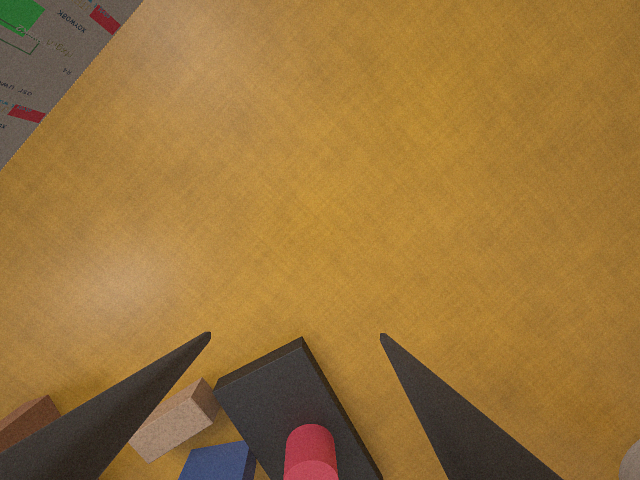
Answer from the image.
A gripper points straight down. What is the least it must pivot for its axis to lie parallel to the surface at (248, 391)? Approximately 90 deg.
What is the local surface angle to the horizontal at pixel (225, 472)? Approximately 90 deg.
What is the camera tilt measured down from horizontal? Approximately 80 deg.
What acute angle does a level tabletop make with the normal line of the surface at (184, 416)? Approximately 90 deg.
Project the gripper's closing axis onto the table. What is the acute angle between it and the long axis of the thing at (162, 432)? Approximately 34 deg.
